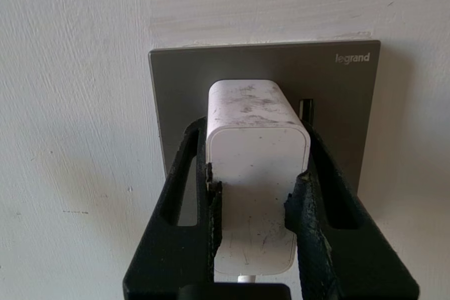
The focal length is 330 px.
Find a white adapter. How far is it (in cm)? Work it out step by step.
Position in the image: (257, 150)
Endpoints: (212, 177), (296, 177)
Span in pixels = 296 - 212 = 84 px
True span ~ 2.7 cm
Distance from the camera = focal length * true span / span in pixels = 330 * 2.7 / 84 = 10.6 cm
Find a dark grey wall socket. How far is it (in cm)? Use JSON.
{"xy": [340, 90], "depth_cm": 13.3}
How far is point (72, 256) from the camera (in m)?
0.183
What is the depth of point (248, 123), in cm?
9.9
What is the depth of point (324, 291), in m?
0.073
